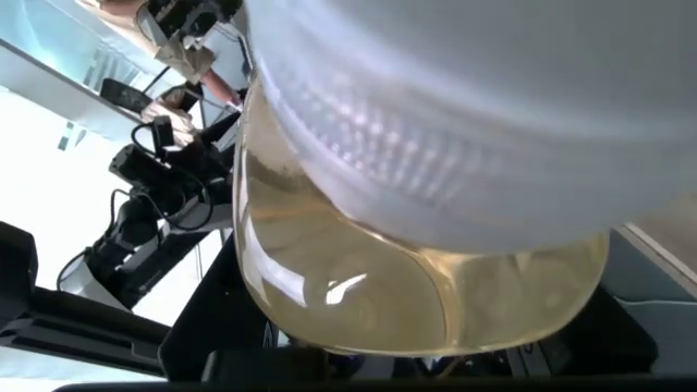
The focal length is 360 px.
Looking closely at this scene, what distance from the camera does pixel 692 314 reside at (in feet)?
2.604
